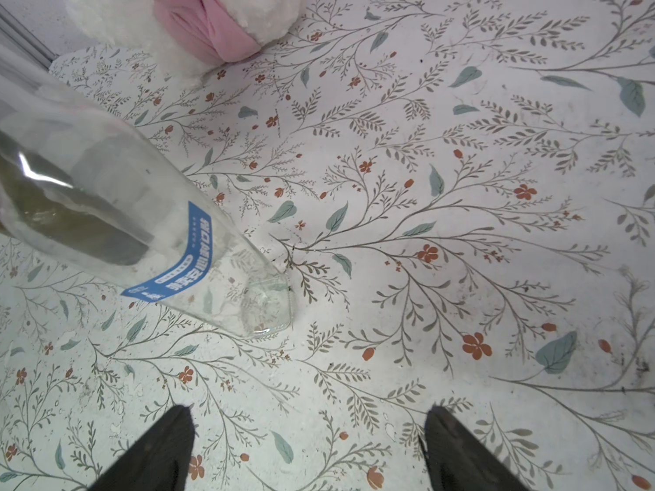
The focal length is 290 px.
Compute the lateral displacement of the bottle near (88,194) from the center of the fingertips. Tell me briefly.
Answer:
Around 0.09 meters to the left.
lateral delta fingertips to the blue label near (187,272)
Tell me briefly.
Answer:
Should be 0.07 meters to the left.
Distance from the jaw tips to the bottle near (88,194) along the approach axis? Tell me briefly.
Answer:
0.05 meters from the fingertips.
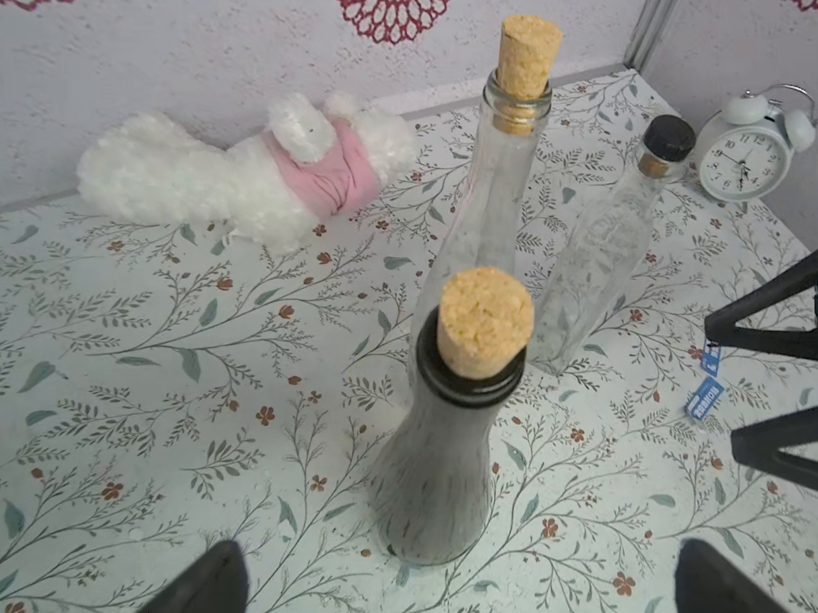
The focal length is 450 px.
Compute the lateral displacement of the plush toy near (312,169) from the center of the fingertips. Tell me briefly.
Answer:
Around 0.15 meters to the left.
lateral delta fingertips to the cork stopper near (532,37)
Tell me briefly.
Answer:
Should be 0.02 meters to the right.
Distance from the jaw tips to the cork stopper near (532,37) along the approach axis? Tell me briefly.
Answer:
0.12 meters from the fingertips.
